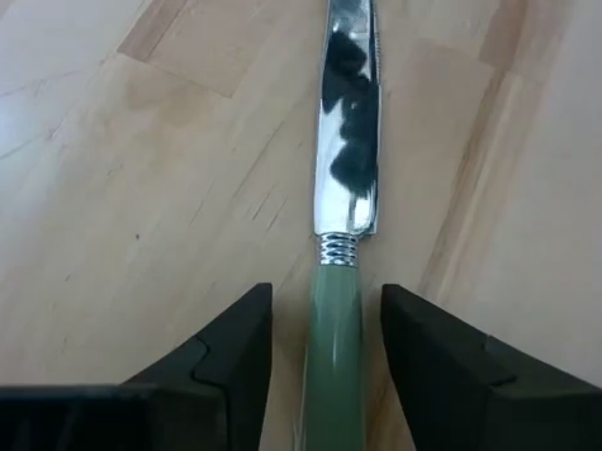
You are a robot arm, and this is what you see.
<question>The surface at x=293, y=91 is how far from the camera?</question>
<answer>5 inches</answer>
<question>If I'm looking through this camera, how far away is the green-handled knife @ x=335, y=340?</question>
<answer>4 inches</answer>
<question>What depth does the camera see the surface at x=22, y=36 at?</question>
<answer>5 inches</answer>
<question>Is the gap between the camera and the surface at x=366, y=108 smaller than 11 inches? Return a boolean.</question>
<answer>true</answer>
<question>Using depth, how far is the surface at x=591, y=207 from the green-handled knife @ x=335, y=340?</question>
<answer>3 inches</answer>
